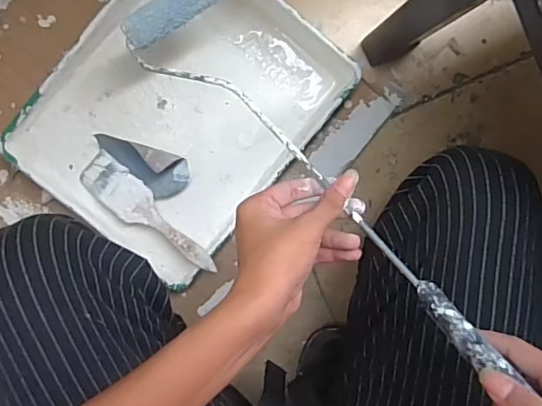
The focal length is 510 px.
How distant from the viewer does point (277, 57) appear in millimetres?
675

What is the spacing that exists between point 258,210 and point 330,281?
34.1cm

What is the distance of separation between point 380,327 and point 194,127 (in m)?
0.349

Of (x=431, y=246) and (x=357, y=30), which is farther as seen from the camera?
(x=357, y=30)

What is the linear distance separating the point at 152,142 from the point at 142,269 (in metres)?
0.247

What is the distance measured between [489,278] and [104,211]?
0.443 meters

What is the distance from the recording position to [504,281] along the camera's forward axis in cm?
39.5

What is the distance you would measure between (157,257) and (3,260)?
0.278m

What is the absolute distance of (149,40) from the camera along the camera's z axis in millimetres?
539

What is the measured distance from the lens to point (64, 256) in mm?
379

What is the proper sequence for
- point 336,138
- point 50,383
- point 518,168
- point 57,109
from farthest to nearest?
point 336,138, point 57,109, point 518,168, point 50,383

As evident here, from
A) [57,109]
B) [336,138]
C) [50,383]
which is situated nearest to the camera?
[50,383]

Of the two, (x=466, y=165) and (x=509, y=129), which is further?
(x=509, y=129)

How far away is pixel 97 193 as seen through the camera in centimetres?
62.4

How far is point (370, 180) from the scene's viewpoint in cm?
69.9

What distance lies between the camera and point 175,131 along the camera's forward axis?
644 millimetres

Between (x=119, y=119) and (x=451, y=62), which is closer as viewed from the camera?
(x=119, y=119)

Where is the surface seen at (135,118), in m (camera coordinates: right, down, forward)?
(-0.167, -0.105, 0.636)

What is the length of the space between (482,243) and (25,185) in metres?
0.547

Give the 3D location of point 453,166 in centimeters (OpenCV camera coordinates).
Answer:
(14.8, -2.9, 41.6)

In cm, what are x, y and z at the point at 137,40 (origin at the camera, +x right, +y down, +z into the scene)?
(-13.9, -16.9, 53.7)

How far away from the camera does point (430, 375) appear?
0.410 meters

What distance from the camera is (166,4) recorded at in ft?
1.746
